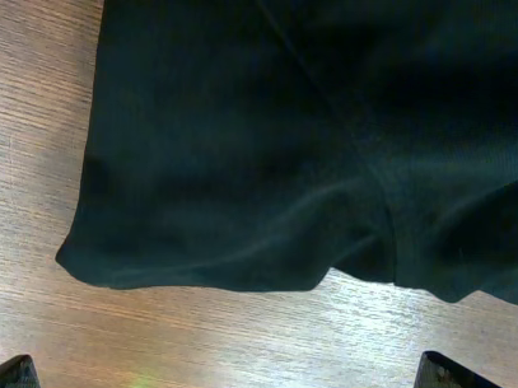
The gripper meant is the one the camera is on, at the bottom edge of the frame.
Along the gripper's pointing direction, how far is the fingertip plane from the black garment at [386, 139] in inches? Return JSON.
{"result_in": 1.9}
In the wrist camera image, what side-to-side and up-down translation aligns the tool tip with the black garment in inches? Return JSON. Count right and up as positive.
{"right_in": 1.8, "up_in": 1.7}
